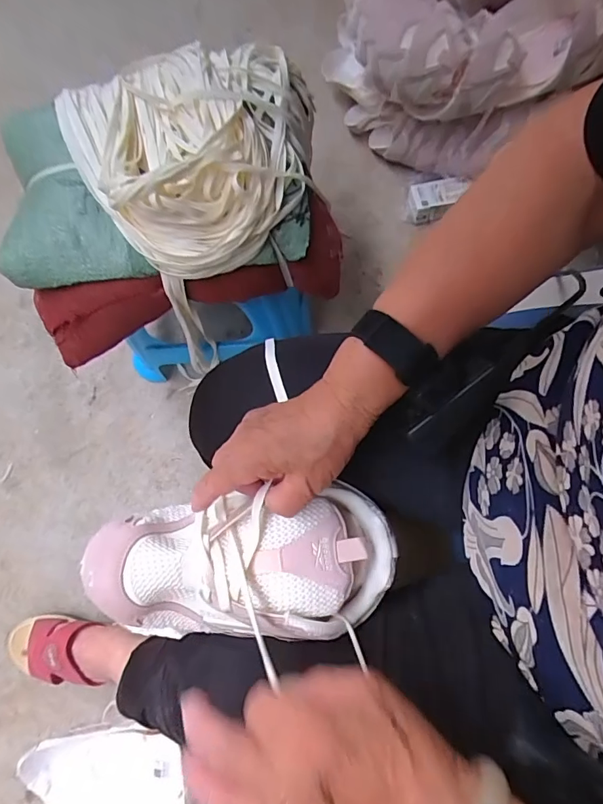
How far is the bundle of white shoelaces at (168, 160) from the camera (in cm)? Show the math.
Opposite edges: (57, 121), (314, 121)
Actual size ≈ 28.2 cm
Apparent size = 314 − 57 = 257 px
Focal length ≈ 460 px
Distance from the camera = focal length × actual size / apparent size = 460 × 28.2 / 257 = 50.5 cm
